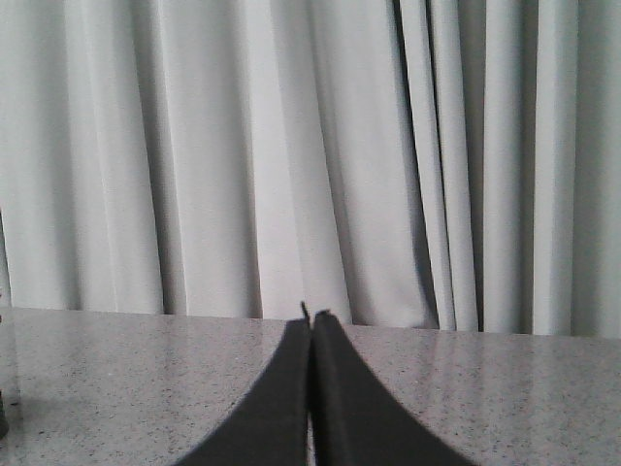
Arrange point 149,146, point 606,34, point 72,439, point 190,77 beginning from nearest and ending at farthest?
1. point 72,439
2. point 606,34
3. point 190,77
4. point 149,146

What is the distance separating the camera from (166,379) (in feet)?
1.609

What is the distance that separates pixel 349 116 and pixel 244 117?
0.157 metres

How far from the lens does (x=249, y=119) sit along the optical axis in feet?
2.237

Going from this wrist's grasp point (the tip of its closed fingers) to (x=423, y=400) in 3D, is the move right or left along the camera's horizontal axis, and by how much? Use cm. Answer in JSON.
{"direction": "right", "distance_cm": 9.7}

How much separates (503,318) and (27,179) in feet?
2.391

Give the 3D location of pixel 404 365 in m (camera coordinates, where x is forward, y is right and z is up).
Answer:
(0.505, 0.095, -0.151)

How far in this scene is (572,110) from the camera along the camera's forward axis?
55.9 cm

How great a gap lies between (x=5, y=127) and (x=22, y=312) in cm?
28.9

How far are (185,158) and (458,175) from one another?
379mm

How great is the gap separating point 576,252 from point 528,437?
1.012 feet

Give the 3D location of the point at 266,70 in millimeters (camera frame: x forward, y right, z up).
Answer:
(646, -65, 207)

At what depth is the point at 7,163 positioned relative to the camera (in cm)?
75.6

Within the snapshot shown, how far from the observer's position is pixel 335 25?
65.0cm

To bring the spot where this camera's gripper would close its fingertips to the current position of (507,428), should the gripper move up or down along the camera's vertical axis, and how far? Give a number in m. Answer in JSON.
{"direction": "down", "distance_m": 0.130}

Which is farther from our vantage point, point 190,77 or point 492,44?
point 190,77

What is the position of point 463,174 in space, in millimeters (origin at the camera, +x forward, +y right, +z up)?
(600, 188, 61)

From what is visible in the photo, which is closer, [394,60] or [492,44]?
[492,44]

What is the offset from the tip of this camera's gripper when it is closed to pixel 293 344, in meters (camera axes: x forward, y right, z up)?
(-0.020, -0.005, 0.007)

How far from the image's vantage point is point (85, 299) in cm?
79.6

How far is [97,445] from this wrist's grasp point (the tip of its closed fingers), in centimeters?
33.6

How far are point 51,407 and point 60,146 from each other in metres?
0.468

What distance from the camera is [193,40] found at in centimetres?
67.2

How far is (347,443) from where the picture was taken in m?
0.065

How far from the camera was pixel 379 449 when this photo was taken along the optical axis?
0.208 ft

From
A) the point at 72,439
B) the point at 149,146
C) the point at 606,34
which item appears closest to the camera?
the point at 72,439

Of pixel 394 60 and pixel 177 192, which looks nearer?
pixel 394 60
